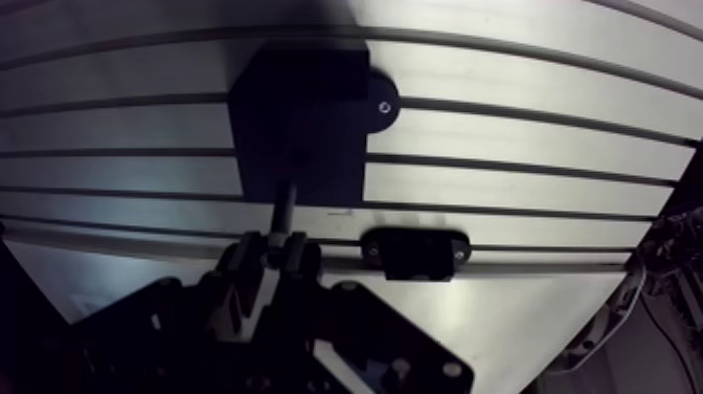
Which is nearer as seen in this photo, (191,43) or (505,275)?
(191,43)

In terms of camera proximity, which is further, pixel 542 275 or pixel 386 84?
pixel 542 275

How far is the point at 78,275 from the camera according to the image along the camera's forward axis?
42.8 centimetres

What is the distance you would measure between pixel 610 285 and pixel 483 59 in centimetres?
32.8

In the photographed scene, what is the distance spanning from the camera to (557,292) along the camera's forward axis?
0.406 m

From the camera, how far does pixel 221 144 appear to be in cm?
30.2

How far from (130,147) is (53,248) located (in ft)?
0.721

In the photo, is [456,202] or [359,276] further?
[359,276]

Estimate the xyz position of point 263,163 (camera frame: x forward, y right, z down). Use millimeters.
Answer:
(225, -48, -25)

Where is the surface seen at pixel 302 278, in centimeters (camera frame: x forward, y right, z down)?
(13.5, -1.5, 2.4)

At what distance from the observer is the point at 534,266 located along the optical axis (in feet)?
1.280

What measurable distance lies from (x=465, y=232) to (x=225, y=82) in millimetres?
243

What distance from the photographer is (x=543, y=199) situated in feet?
1.070

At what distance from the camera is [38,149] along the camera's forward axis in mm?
306

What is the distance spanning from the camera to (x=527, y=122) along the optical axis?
27.4cm

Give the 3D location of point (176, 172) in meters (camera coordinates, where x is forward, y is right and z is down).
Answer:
(0.323, -0.148, -0.031)

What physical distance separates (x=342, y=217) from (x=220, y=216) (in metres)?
0.114

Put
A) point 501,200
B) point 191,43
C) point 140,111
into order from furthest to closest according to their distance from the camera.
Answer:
point 501,200 → point 140,111 → point 191,43

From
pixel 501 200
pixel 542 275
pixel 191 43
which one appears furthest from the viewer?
pixel 542 275

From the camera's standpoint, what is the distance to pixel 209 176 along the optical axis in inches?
12.81

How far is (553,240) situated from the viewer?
36.3 centimetres

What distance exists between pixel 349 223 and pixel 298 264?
8.24 inches

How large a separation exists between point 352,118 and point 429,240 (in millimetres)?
186
